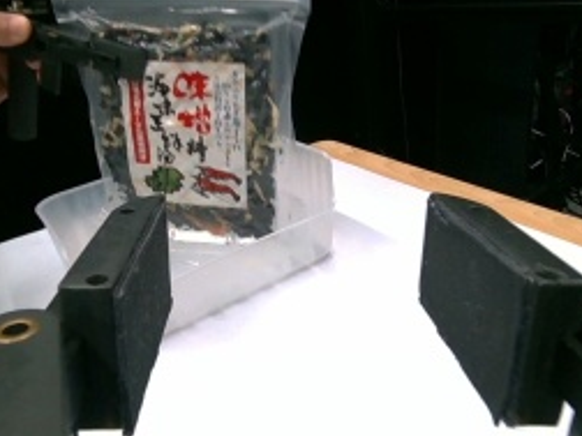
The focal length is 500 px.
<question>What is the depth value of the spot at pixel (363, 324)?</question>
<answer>376 mm.</answer>
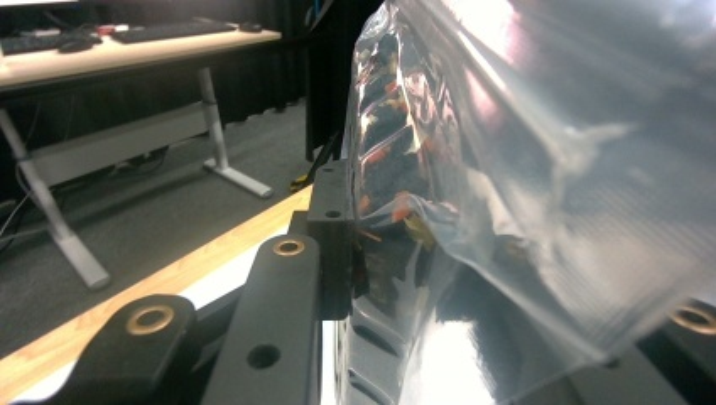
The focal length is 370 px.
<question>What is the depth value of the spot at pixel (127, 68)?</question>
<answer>965 mm.</answer>
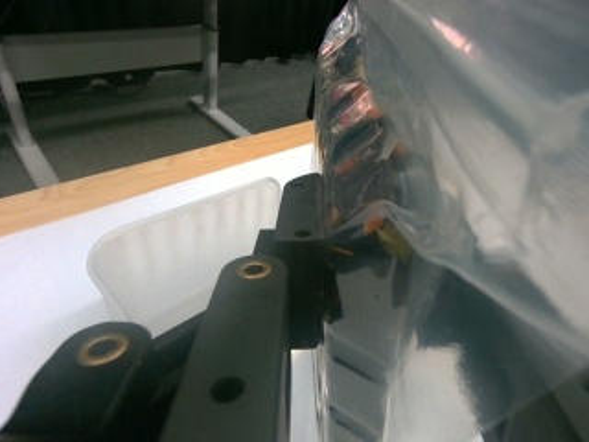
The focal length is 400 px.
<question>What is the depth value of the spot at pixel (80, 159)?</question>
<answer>1543 mm.</answer>
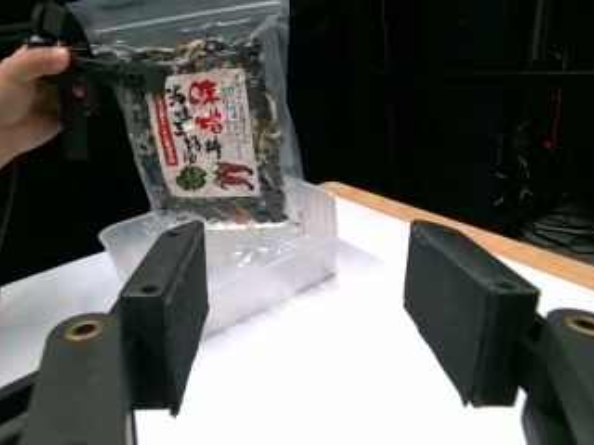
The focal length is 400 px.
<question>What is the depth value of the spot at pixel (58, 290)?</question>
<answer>494 mm.</answer>
